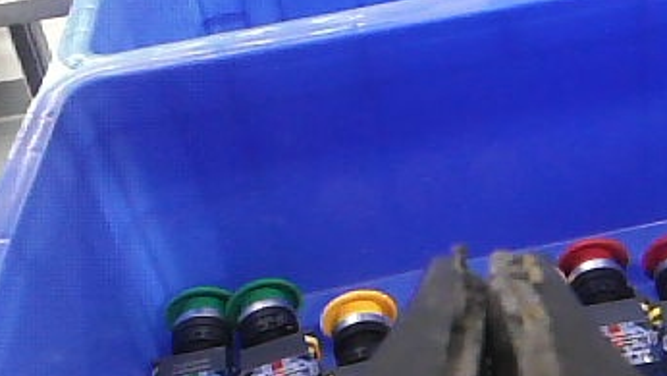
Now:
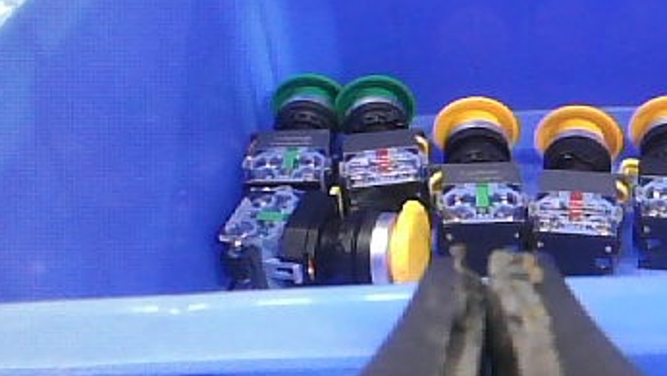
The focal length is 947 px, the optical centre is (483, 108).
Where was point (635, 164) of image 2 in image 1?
hidden
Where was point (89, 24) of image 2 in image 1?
out of view
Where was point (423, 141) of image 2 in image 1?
[313, 341]
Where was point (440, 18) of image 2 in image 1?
[312, 215]
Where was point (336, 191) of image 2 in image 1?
out of view
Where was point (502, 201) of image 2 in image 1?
out of view
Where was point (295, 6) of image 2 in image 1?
[176, 228]
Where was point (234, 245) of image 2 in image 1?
out of view
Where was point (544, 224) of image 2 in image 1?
out of view
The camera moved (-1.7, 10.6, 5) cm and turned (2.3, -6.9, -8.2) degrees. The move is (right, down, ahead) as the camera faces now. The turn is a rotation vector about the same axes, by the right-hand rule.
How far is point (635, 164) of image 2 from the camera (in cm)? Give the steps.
In image 1: hidden, so can't triangulate
Depth ≈ 38.7 cm
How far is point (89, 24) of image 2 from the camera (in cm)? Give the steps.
In image 1: out of view, so can't triangulate
Depth ≈ 27.2 cm
